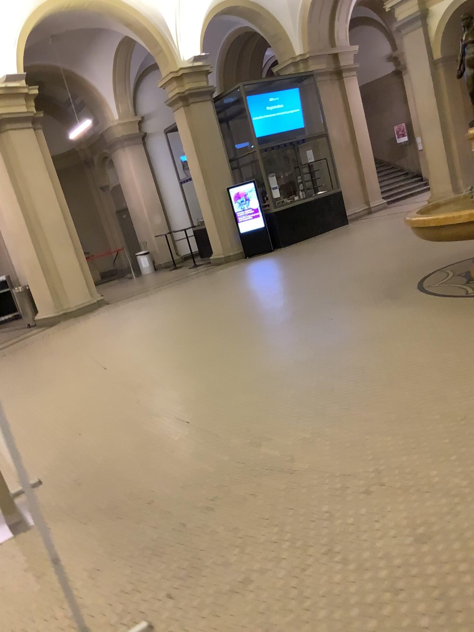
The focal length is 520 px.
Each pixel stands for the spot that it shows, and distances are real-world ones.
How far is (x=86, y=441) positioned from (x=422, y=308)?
10.4 ft

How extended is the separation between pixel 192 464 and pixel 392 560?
57.0 inches

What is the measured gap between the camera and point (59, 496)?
10.5 ft

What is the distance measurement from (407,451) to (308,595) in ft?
3.31

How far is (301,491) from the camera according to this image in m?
2.55

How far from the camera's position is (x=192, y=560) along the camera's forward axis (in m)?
2.27

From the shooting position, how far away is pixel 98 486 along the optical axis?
125 inches

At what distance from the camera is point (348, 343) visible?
4.54 meters

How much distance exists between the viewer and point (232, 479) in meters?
2.84

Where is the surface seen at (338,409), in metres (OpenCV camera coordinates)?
(0.65, 0.64, 3.34)

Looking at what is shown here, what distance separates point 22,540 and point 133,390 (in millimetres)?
2104

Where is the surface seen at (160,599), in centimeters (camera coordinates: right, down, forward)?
(-30, 115, 208)

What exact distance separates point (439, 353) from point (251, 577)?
235cm

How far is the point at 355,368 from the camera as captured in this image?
3.95 meters

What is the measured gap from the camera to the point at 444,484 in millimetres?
2316

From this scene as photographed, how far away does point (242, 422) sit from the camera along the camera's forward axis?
11.6 ft

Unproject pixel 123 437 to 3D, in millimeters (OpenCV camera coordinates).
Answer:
(-818, 932, 3822)
